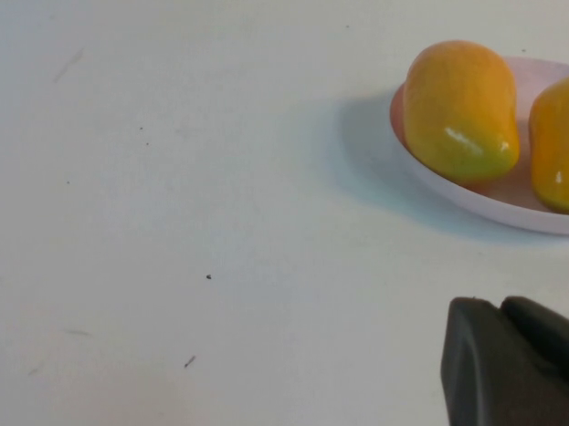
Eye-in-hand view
Prompt: quick check: the spot at pixel column 234, row 183 or the spot at pixel column 169, row 410 closer to cam? Reply in plain English.
Response: It looks like the spot at pixel column 169, row 410 is nearer.

Prompt: How much is the distance from the spot at pixel column 169, row 410 to the spot at pixel column 292, row 175 in cm? Reply in plain English.
Response: Just about 16.7 cm.

Prompt: closer to camera: the spot at pixel column 84, row 364 or the spot at pixel column 292, row 175? Reply in plain English.
Response: Should be the spot at pixel column 84, row 364.

Prompt: The spot at pixel column 506, row 50 closer than the spot at pixel column 22, row 381? Answer yes or no.
Response: no

Prompt: 40 cm — is the spot at pixel column 142, row 223 closer than that to the camera? Answer yes or no.
Response: yes

